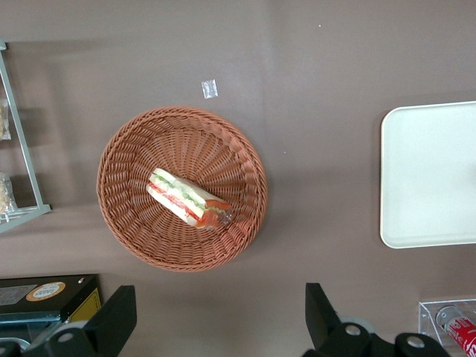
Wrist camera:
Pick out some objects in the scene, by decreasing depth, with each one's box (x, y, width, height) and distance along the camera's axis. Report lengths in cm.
- clear plastic container: [418, 299, 58, 58], 59.0 cm
- red soda can: [436, 306, 40, 51], 55.8 cm
- gray metal rack: [0, 39, 51, 195], 54.8 cm
- white tray: [380, 101, 96, 147], 53.0 cm
- brown wicker basket: [97, 107, 171, 164], 52.1 cm
- black box: [0, 274, 101, 69], 49.0 cm
- clear plastic food package: [0, 173, 17, 41], 49.0 cm
- clear plastic food package: [0, 98, 11, 43], 46.4 cm
- wrapped sandwich: [147, 168, 84, 60], 43.3 cm

